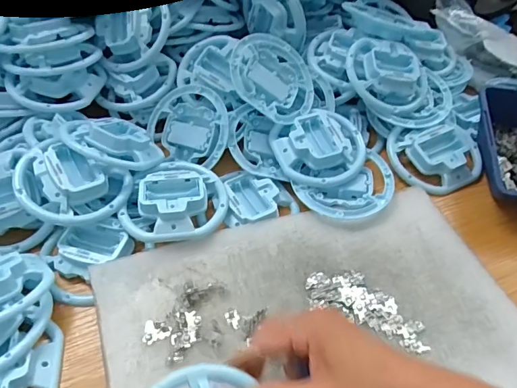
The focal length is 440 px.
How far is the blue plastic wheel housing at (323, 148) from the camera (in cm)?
47.5
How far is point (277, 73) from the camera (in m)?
0.477
